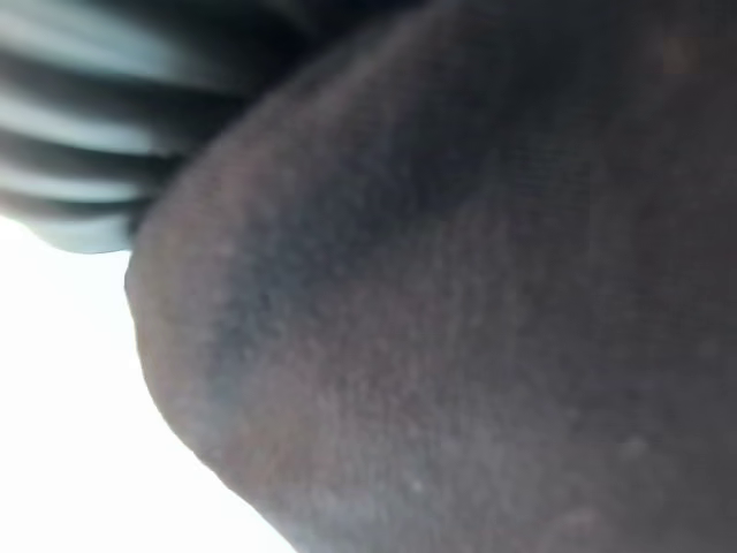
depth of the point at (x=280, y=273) 62 mm
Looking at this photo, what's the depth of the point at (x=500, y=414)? 53 mm
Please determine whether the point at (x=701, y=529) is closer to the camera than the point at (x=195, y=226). yes
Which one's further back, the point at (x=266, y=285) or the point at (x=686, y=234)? the point at (x=266, y=285)
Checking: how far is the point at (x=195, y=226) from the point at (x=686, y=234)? 74 mm
